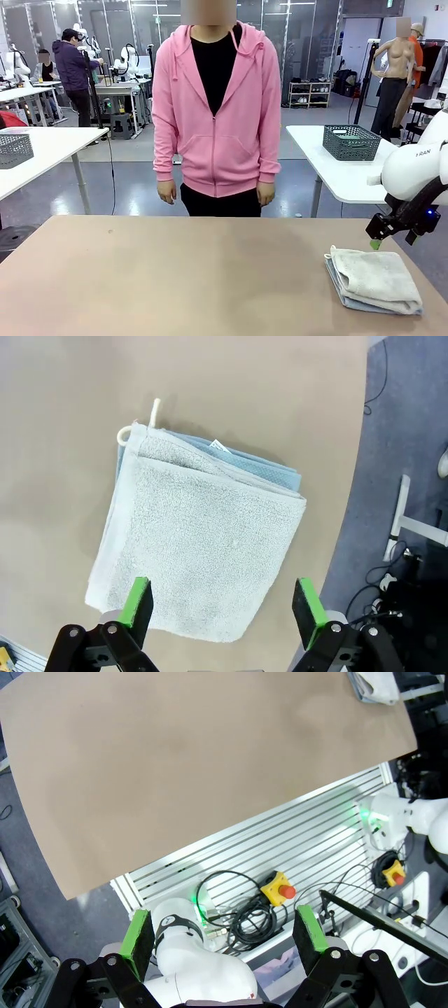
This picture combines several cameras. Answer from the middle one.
Would you mind estimating how wide the cream towel at <203, 546> is (centimeters)? A rough figure will do.
Answer:
About 18 cm
What's the length of the vector from the light blue towel at <270, 471> to the cream towel at <203, 546> (centimeters)? A rough figure will do.
Answer:
About 9 cm
Report the depth value at the light blue towel at <270, 471>. (Unit: centimeters) A rough figure will do.
Answer:
About 23 cm
